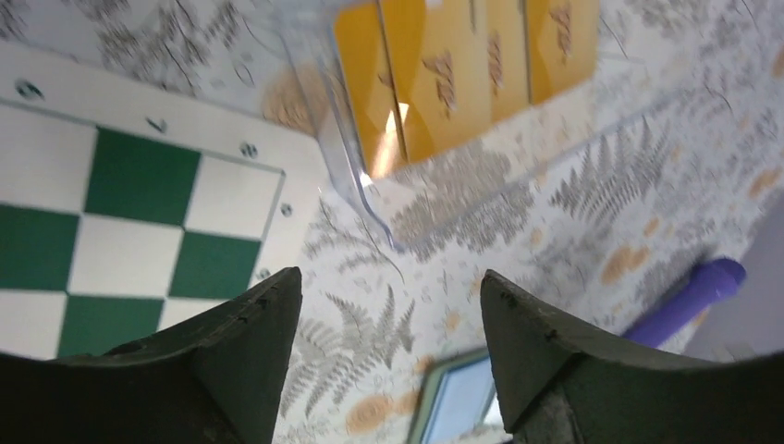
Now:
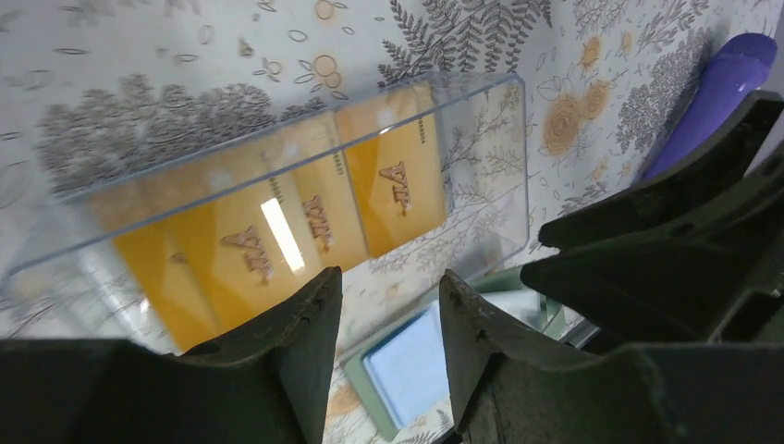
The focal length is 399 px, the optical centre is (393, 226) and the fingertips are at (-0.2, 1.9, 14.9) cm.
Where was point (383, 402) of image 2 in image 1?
[431, 416]
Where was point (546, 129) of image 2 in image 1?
[608, 263]
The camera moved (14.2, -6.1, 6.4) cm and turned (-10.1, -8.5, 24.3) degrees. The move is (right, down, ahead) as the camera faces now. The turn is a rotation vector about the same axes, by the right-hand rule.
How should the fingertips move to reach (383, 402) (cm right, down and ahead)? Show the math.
Same point in image 1: (431, 416)
Lens distortion: small
Corrected for the turn = (431, 416) rotated by (10.1, 8.5, -24.3) degrees = (546, 300)
Disparity in x = 546 - 383 = 163 px
Pixels from centre = 546 - 393 = 153 px
Depth = (focal length * move right - pixels from centre * move ahead) / disparity = (399 * 14.2 - 153 * 6.4) / 163 = (5665.8 - 979.2) / 163 = 4686.6 / 163 = 28.8 cm
Right of the camera = (x - centre x) * depth / focal length = (383 - 393) * 28.8 / 399 = -0.7 cm
Down from the camera = (y - centre y) * depth / focal length = (402 - 226) * 28.8 / 399 = 12.7 cm
From the fingertips = (right, down, depth) - fingertips = (-0.7, 12.7, 28.8) - (-0.2, 1.9, 14.9) = (-0.5, 10.8, 13.9) cm
Would closing now pinch that exact spot? no
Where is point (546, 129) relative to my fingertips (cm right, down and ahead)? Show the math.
Same point in image 1: (608, 263)
Lens distortion: small
Corrected for the turn = (608, 263) rotated by (10.1, 8.5, -24.3) degrees = (676, 78)
Disparity in x = 676 - 546 = 130 px
Pixels from centre = 676 - 393 = 283 px
Depth = (focal length * move right - pixels from centre * move ahead) / disparity = (399 * 14.2 - 283 * 6.4) / 130 = (5665.8 - 1811.2) / 130 = 3854.6 / 130 = 29.7 cm
Right of the camera = (x - centre x) * depth / focal length = (546 - 393) * 29.7 / 399 = 11.4 cm
Down from the camera = (y - centre y) * depth / focal length = (129 - 226) * 29.7 / 399 = -7.2 cm
From the fingertips = (right, down, depth) - fingertips = (11.4, -7.2, 29.7) - (-0.2, 1.9, 14.9) = (11.6, -9.1, 14.8) cm
Would closing now pinch that exact spot? no
